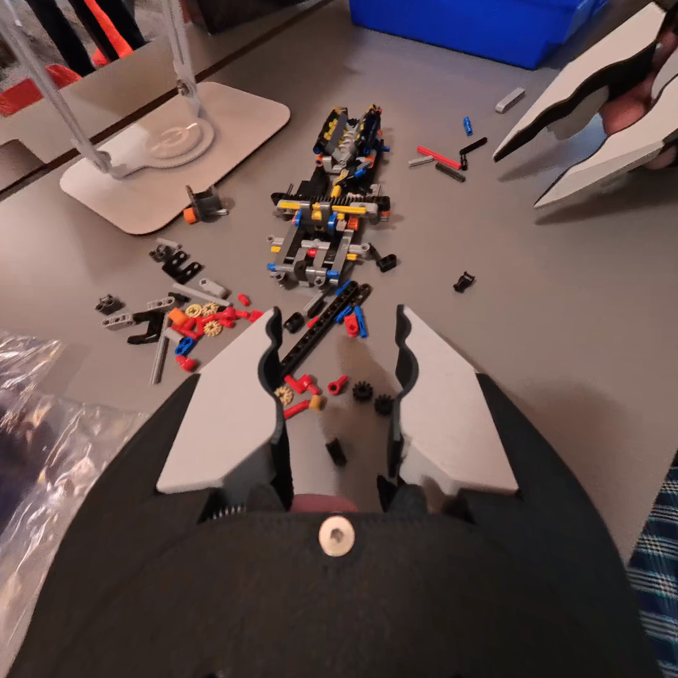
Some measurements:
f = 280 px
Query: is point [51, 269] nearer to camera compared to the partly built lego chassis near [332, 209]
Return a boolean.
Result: false
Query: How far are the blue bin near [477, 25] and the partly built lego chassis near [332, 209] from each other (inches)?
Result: Looks like 12.2 inches.
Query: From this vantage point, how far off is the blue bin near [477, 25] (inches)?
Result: I'd estimate 12.5 inches.
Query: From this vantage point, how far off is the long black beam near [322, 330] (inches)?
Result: 7.9 inches, roughly.
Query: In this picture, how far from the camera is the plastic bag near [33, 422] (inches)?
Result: About 7.6 inches.
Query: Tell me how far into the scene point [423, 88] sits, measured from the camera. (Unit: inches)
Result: Its depth is about 12.7 inches.
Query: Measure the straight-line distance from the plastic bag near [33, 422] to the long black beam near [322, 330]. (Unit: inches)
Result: Approximately 8.2 inches.
